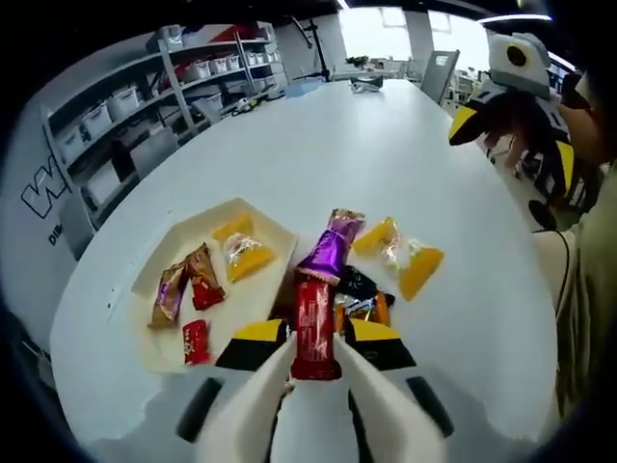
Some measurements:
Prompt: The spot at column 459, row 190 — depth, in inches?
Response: 8.3 inches

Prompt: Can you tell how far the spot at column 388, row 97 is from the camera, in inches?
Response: 24.8 inches

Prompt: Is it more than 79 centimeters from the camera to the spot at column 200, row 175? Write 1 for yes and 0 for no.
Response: 0

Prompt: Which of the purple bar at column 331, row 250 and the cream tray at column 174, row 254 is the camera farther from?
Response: the cream tray

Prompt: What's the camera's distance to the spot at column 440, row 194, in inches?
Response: 8.4 inches

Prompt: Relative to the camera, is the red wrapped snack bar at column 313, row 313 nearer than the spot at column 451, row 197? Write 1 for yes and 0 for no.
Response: 1

